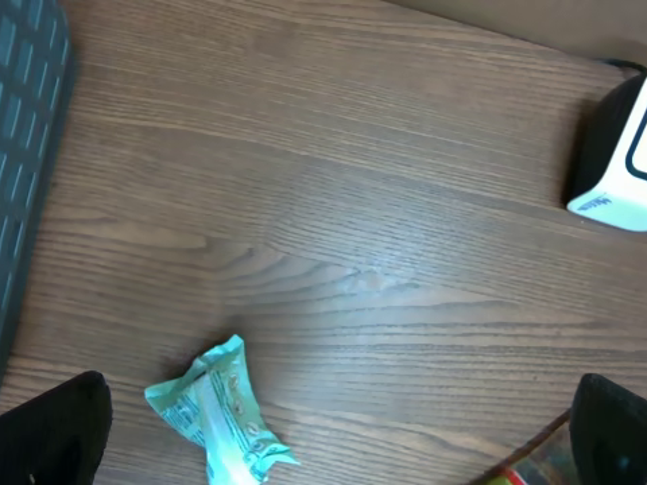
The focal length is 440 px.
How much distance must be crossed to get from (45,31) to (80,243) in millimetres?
157

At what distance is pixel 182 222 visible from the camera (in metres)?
0.371

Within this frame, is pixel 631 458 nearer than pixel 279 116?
Yes

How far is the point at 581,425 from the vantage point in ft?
0.294

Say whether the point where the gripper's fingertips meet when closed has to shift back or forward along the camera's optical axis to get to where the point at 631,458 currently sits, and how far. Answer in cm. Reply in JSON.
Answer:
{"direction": "back", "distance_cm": 2.0}

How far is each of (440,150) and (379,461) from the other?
280 millimetres

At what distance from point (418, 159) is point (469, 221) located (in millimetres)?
74

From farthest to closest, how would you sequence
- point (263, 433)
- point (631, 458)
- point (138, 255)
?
point (138, 255)
point (263, 433)
point (631, 458)

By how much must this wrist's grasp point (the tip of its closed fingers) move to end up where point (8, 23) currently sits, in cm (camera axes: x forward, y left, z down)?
(16.0, 18.3, -16.0)

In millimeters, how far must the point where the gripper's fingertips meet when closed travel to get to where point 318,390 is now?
287

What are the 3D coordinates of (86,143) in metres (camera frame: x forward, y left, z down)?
(0.371, 0.198, -0.083)

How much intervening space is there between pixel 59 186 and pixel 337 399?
0.953 ft

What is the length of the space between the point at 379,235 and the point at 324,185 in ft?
0.216

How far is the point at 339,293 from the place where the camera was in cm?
37.8

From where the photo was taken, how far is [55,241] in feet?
1.178

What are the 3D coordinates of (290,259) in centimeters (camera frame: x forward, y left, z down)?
(37.7, 2.8, 1.4)

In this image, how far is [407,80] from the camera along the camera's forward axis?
16.05 inches

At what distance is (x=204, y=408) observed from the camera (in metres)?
0.313

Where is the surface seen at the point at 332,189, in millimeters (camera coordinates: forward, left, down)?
(388, -8, -47)

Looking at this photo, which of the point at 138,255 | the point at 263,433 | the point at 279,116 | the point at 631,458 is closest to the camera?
the point at 631,458

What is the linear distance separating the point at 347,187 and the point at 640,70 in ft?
1.084

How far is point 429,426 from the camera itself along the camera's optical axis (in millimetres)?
373

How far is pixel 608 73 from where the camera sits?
0.431m

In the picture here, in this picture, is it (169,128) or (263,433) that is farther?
(169,128)

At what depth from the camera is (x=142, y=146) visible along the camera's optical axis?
1.231 ft

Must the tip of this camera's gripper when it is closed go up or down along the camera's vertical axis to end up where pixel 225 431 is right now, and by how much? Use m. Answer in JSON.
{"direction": "down", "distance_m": 0.100}

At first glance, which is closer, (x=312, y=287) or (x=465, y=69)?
(x=312, y=287)
